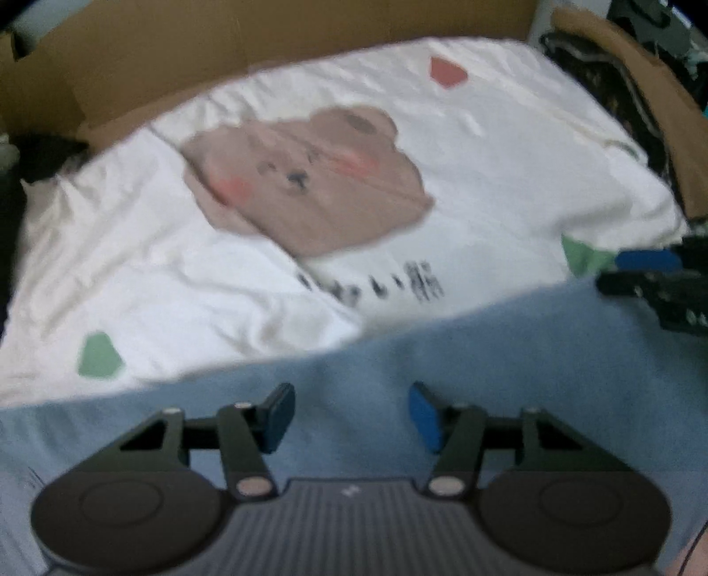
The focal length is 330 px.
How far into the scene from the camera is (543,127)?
0.898 ft

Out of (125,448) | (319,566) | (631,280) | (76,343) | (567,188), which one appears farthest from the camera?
(567,188)

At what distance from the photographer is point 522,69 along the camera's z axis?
1.010ft

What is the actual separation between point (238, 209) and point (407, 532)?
0.794 feet

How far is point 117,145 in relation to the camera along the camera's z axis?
0.917 ft

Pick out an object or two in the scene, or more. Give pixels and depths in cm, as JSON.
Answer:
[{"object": "light blue cloth", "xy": [487, 355], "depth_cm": 18.1}, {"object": "brown bear", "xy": [310, 200], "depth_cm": 23.6}]

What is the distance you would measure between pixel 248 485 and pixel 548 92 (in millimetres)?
483

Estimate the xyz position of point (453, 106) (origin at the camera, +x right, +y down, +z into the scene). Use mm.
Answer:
(107, -216, 285)

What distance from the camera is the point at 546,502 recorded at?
0.048m

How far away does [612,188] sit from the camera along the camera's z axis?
23.5 centimetres

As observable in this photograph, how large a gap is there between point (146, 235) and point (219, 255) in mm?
83

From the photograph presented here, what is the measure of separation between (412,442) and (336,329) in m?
0.078

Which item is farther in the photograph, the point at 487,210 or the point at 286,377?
the point at 487,210

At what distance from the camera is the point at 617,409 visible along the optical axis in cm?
16.3

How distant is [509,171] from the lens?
24.7cm

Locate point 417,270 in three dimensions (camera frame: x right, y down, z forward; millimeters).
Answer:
(42, -27, 211)

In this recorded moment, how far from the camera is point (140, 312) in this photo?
0.204m

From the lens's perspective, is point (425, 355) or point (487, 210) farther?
point (487, 210)
